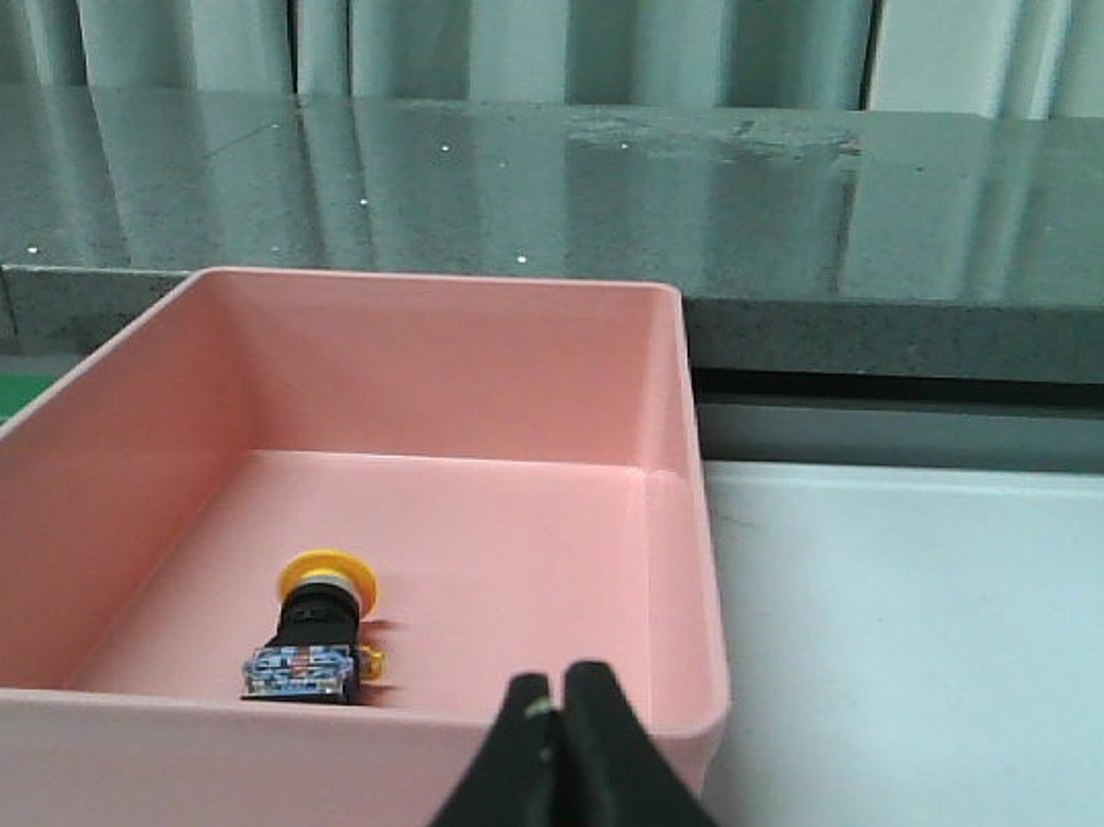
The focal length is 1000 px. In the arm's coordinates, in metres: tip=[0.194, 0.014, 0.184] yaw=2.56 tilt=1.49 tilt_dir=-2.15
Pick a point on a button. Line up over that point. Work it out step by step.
Button: pixel (314, 622)
Where the gripper would land: below the image
Offset right in the image ≈ -0.095 m
Offset up in the image ≈ 0.219 m
Image right, in the arm's axes = (cos(yaw), sin(yaw)) = (cos(2.56), sin(2.56)) = (-0.836, 0.549)
Image up, in the arm's axes = (-sin(yaw), cos(yaw)) = (-0.549, -0.836)
Move = offset right * image right + offset up * image up = -0.095 * (-0.836, 0.549) + 0.219 * (-0.549, -0.836) = (-0.041, -0.235) m
Goal = tip + move = (0.194, 0.014) + (-0.041, -0.235) = (0.153, -0.221) m
Length of the move = sqrt((-0.041)^2 + (-0.235)^2) = 0.239 m
Lined up before the move (within 0.02 m)? 0.239 >= 0.02, so no
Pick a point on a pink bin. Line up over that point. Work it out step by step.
Pink bin: pixel (417, 772)
Where the gripper would land: below the image
Offset right in the image ≈ -0.038 m
Offset up in the image ≈ 0.091 m
Image right, in the arm's axes = (cos(yaw), sin(yaw)) = (cos(2.56), sin(2.56)) = (-0.836, 0.549)
Image up, in the arm's axes = (-sin(yaw), cos(yaw)) = (-0.549, -0.836)
Move = offset right * image right + offset up * image up = -0.038 * (-0.836, 0.549) + 0.091 * (-0.549, -0.836) = (-0.018, -0.097) m
Goal = tip + move = (0.194, 0.014) + (-0.018, -0.097) = (0.176, -0.083) m
Length of the move = sqrt((-0.018)^2 + (-0.097)^2) = 0.099 m
Lined up before the move (within 0.02 m)? 0.099 >= 0.02, so no
